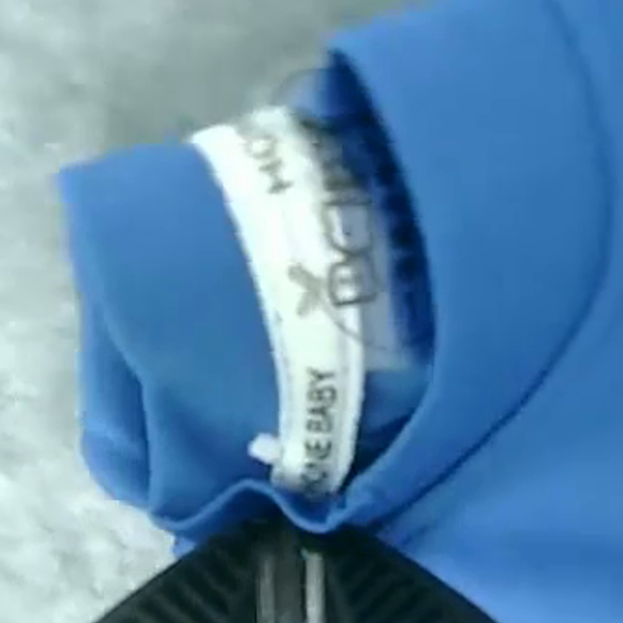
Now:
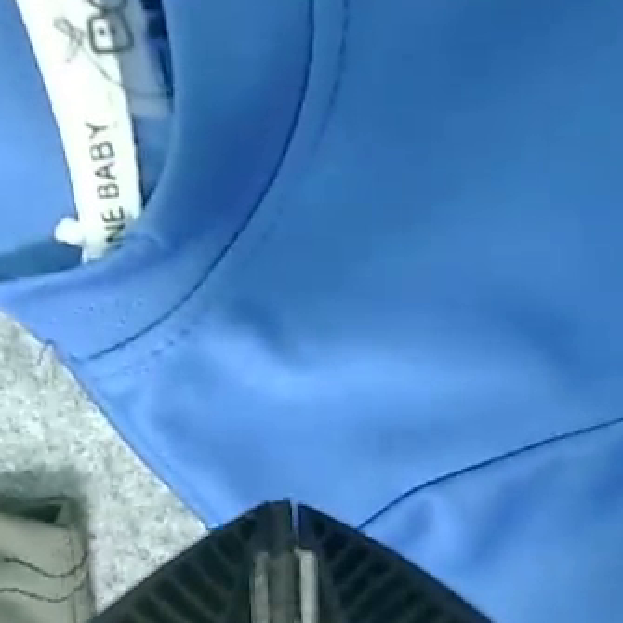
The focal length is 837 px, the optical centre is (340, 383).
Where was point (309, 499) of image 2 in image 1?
out of view
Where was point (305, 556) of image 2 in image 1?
on the gripper
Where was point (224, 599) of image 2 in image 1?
on the gripper
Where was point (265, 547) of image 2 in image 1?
on the gripper
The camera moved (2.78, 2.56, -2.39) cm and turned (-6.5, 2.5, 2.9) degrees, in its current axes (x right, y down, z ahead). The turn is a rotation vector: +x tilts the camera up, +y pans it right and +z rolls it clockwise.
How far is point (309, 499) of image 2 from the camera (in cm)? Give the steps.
Same point in image 1: out of view, so can't triangulate
Depth ~ 16.6 cm
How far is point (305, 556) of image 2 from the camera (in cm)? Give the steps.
Same point in image 1: it moves with the camera, so can't triangulate
Depth ~ 12.0 cm
